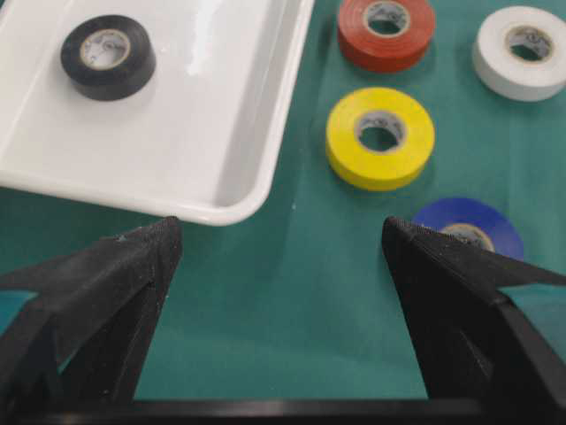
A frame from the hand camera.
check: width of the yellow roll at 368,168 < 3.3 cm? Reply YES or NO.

NO

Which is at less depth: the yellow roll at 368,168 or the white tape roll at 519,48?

yellow roll

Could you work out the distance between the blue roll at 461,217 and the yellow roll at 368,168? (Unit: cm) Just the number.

6.8

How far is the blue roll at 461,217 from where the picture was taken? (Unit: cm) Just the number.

36.4

